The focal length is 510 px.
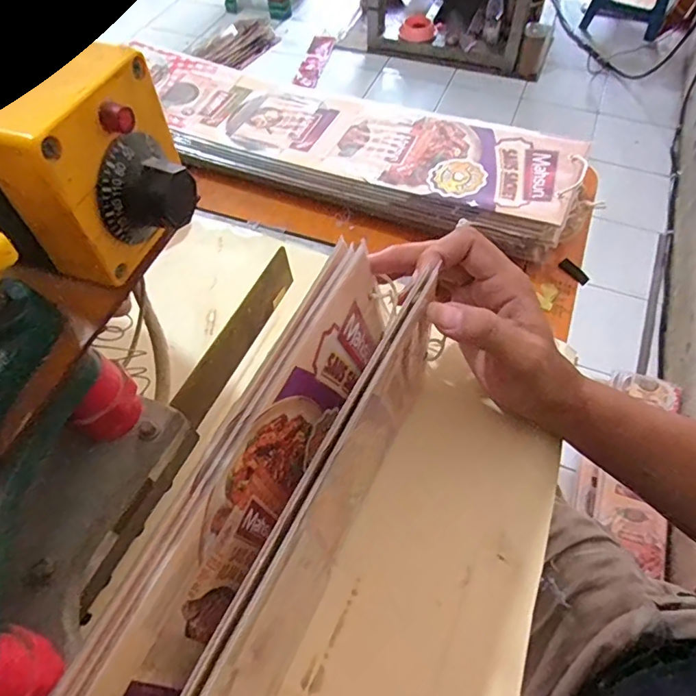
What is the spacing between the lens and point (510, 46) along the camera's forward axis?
2393 millimetres

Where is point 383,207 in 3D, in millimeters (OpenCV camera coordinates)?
(35, -137, 492)

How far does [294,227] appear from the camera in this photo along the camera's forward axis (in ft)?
1.734

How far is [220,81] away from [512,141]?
339 millimetres

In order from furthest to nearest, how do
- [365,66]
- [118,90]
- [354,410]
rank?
[365,66], [354,410], [118,90]

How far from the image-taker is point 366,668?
306 mm

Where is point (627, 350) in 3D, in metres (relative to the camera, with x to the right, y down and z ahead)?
(0.880, 0.008, 1.596)

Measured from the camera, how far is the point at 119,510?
10.14 inches

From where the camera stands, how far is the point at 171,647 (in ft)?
0.782

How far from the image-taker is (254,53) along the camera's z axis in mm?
2451

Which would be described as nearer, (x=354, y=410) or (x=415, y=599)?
(x=354, y=410)

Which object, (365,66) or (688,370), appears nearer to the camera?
(688,370)

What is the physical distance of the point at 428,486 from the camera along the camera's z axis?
1.198 ft

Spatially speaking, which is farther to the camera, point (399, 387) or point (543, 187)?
point (543, 187)

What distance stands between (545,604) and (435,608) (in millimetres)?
207

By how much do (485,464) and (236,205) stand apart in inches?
14.38

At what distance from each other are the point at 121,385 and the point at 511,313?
9.37 inches

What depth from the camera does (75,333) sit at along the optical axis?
8.75 inches

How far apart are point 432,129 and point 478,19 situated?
2.329 m

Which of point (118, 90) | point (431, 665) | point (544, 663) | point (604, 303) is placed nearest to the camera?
point (118, 90)

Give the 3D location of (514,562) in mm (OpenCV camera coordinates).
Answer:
(112, 144, 341)

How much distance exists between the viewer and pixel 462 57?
8.030ft

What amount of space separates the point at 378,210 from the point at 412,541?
308 millimetres
